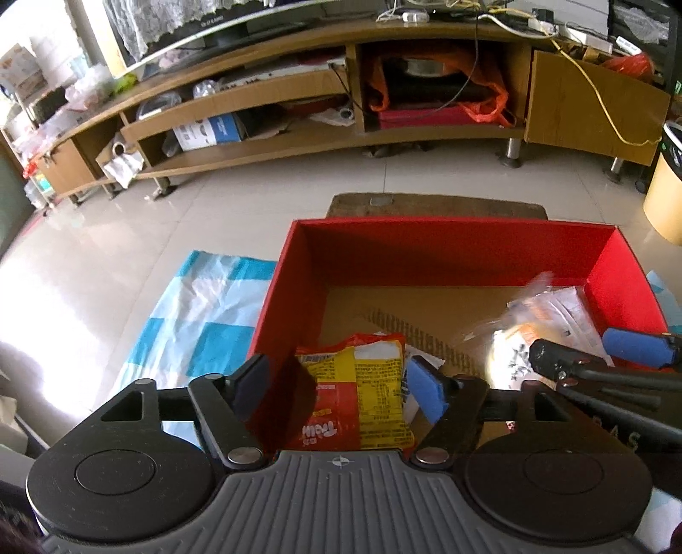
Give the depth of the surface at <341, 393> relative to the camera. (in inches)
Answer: 6.9 in.
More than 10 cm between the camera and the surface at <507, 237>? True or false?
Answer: True.
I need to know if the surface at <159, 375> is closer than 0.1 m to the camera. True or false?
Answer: False.
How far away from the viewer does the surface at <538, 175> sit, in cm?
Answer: 71.6 cm.
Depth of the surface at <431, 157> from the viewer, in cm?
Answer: 81.2 cm.
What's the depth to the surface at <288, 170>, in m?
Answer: 0.881 m.
